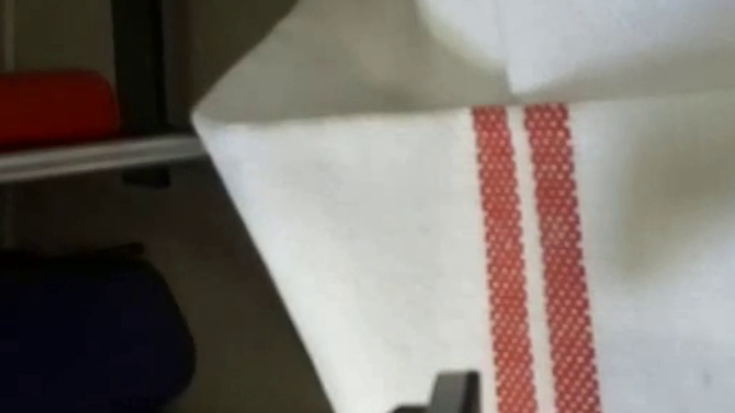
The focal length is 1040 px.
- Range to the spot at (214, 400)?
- About 5.1 feet
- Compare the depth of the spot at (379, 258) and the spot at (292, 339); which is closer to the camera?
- The spot at (379, 258)
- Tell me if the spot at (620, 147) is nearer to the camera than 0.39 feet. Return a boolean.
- False
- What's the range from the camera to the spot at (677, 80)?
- About 0.6 feet
